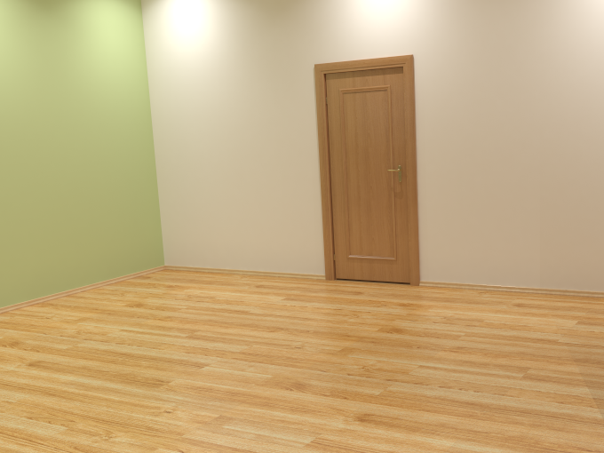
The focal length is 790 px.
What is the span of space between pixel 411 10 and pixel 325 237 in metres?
2.30

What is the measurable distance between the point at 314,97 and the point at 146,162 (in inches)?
87.3

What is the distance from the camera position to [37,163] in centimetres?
760

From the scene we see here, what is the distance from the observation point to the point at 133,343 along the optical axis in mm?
5935

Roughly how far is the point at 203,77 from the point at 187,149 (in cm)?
80

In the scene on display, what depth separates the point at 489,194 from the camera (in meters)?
6.93

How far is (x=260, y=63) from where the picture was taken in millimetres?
8029

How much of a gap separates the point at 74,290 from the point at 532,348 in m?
4.74

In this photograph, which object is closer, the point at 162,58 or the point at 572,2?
the point at 572,2

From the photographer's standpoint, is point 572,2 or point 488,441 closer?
point 488,441

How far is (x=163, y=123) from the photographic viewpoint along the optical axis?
8822 millimetres

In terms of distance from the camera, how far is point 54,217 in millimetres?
7774

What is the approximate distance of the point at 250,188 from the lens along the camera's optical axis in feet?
27.3

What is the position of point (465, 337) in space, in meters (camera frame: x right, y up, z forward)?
(1.17, -0.79, 5.55)

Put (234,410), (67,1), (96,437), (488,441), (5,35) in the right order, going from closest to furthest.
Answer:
(488,441), (96,437), (234,410), (5,35), (67,1)

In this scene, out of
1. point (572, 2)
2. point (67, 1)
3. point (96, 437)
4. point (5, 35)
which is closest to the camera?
point (96, 437)

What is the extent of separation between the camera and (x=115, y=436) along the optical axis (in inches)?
161

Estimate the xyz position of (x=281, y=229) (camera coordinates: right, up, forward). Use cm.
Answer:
(-22, -3, 818)

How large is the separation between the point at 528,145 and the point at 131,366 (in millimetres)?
3739

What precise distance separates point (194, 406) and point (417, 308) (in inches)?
102

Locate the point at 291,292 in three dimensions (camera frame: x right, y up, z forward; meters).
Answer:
(-0.10, -0.63, 7.43)

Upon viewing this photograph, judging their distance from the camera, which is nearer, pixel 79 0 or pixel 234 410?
pixel 234 410

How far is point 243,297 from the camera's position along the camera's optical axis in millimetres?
7360
